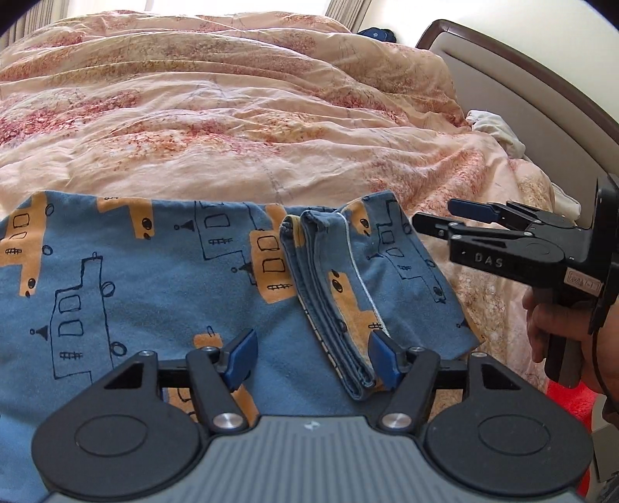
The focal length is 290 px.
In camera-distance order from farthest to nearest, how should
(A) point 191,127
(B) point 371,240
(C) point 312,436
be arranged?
(A) point 191,127, (B) point 371,240, (C) point 312,436

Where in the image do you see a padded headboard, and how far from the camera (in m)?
(522,89), 0.904 m

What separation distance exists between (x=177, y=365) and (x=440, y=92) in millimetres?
931

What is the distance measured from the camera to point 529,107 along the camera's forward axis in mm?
899

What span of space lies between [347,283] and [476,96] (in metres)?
1.532

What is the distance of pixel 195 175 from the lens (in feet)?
0.683

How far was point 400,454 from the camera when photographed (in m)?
0.049

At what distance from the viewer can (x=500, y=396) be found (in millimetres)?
61

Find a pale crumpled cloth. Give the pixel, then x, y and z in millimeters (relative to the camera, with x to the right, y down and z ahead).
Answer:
(495, 130), at (686, -519, 823)

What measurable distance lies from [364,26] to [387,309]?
2.828 m

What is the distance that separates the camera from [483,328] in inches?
8.96

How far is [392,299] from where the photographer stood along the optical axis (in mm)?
189

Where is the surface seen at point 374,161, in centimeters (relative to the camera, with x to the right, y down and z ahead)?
(6.9, -12.0, 30.0)

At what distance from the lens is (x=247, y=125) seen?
0.981ft

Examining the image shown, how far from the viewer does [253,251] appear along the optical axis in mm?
190

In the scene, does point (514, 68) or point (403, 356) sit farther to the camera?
point (514, 68)

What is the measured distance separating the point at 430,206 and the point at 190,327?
275 millimetres

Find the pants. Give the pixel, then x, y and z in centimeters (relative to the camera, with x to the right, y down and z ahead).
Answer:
(128, 279), at (-11.1, 0.6, 14.7)

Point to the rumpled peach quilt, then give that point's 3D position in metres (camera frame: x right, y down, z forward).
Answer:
[232, 116], at (-0.100, -0.191, 0.315)

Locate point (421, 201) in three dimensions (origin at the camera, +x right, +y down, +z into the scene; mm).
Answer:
(126, -78, 310)

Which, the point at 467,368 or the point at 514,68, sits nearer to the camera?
the point at 467,368
